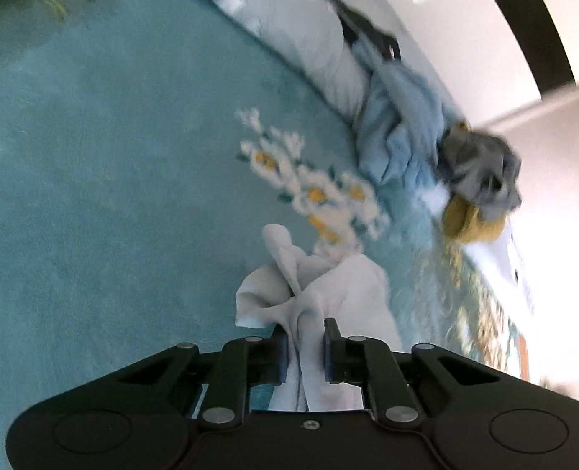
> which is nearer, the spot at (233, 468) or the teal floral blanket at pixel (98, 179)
the spot at (233, 468)
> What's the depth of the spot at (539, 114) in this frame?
237.7 cm
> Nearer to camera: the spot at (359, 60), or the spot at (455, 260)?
the spot at (359, 60)
